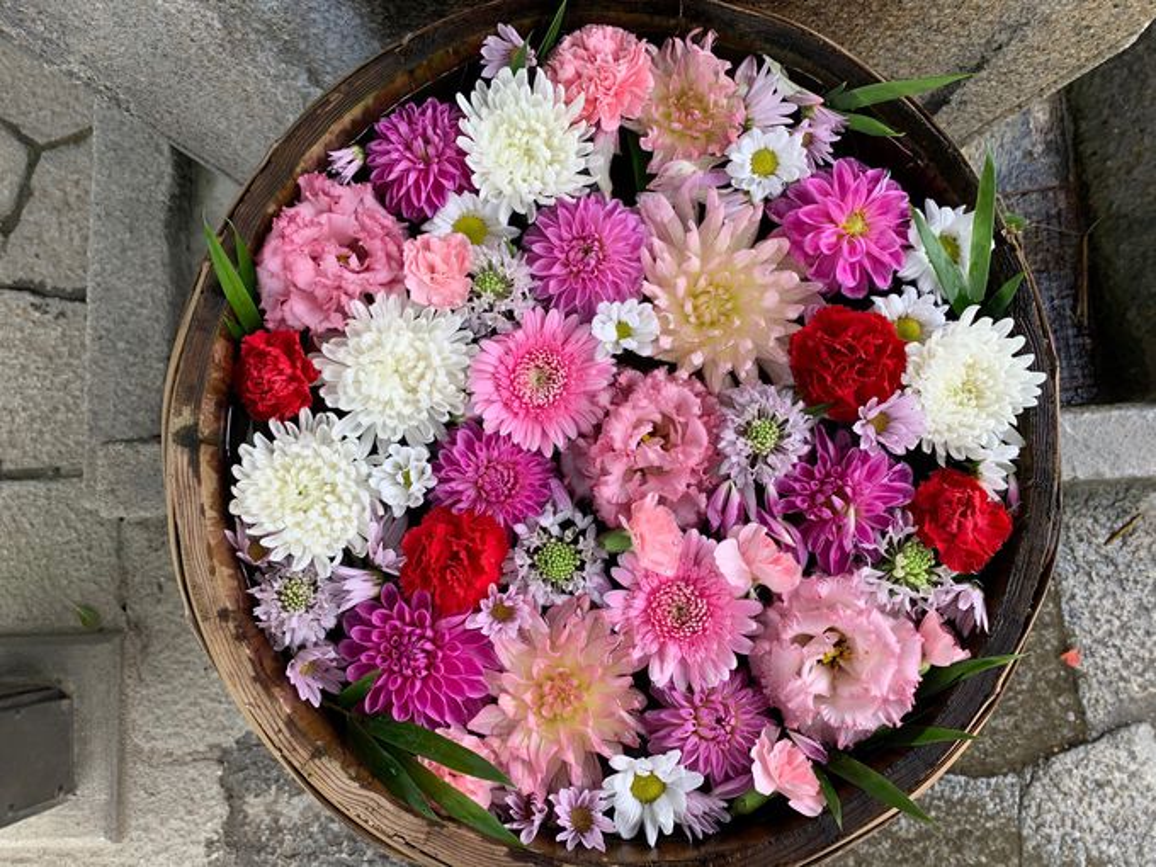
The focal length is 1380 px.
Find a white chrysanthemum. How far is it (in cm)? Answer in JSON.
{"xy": [305, 492], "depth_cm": 68.8}
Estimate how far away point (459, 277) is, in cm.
69.4
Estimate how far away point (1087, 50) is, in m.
0.927
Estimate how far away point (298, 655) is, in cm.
71.4
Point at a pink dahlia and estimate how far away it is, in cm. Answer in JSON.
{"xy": [561, 699], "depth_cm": 69.6}
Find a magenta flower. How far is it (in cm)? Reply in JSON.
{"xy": [417, 660], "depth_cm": 69.3}
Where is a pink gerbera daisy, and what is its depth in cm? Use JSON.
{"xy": [684, 617], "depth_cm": 69.2}
